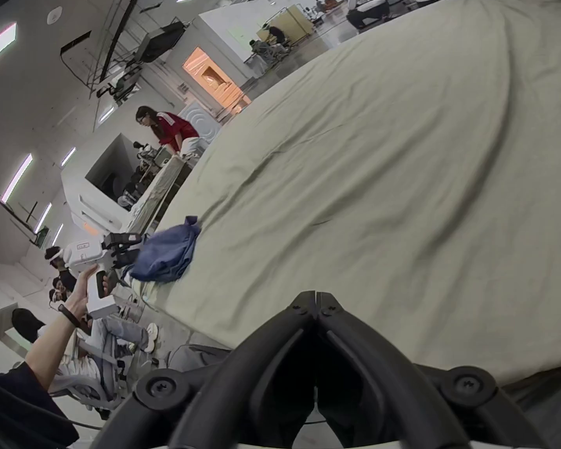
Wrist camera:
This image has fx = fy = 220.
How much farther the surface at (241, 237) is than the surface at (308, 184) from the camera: 5.6 centimeters.
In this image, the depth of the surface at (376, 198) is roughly 22.9 centimeters.
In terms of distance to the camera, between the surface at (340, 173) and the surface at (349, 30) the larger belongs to the surface at (349, 30).
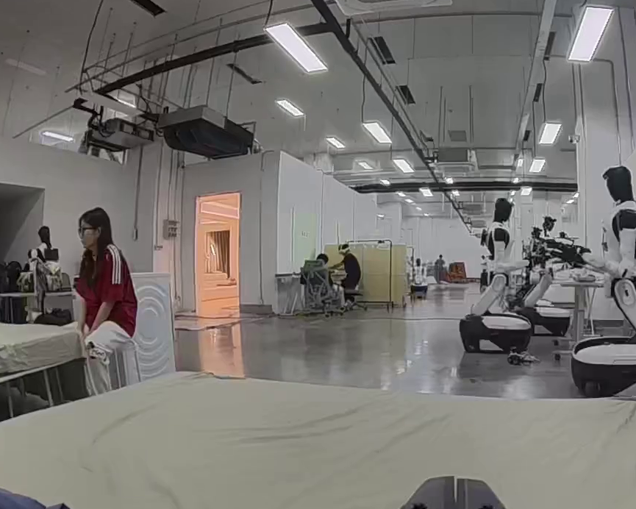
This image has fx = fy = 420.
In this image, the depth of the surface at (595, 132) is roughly 526.5 centimeters.
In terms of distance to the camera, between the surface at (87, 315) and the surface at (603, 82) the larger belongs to the surface at (603, 82).
